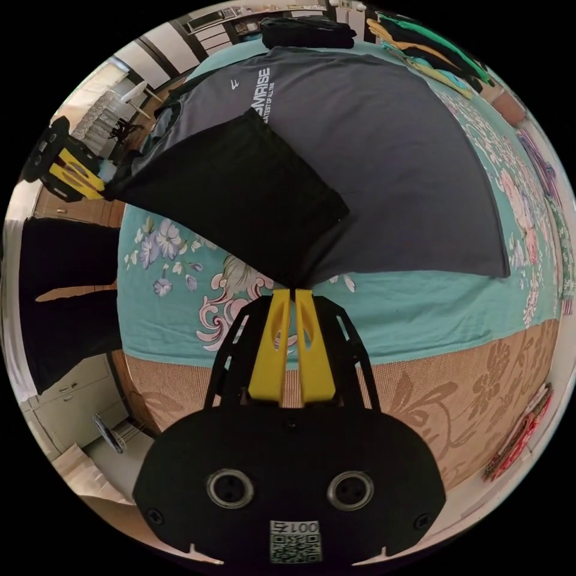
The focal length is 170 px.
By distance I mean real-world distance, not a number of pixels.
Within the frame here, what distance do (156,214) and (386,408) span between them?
522 mm

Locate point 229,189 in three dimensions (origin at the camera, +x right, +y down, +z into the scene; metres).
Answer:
(-0.086, -0.152, 0.208)

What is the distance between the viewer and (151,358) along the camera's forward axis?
0.238m

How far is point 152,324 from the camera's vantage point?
23.3 centimetres

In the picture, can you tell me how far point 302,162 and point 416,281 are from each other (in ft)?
0.779

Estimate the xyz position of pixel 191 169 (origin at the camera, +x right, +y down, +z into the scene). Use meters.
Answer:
(-0.158, -0.203, 0.202)

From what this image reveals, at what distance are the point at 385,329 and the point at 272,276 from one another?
0.563 feet

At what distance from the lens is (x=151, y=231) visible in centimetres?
22.5

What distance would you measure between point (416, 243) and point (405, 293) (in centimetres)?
7.4

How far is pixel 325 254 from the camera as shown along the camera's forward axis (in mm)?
211

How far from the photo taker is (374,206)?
0.650ft

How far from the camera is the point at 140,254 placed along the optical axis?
22.8 centimetres

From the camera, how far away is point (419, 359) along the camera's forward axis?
0.700 feet

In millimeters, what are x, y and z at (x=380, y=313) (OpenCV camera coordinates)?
(125, 25, 211)

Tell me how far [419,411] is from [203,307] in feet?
1.404

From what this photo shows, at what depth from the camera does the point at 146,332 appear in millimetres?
234

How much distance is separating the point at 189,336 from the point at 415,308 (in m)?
0.342

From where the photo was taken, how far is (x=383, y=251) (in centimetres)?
20.5
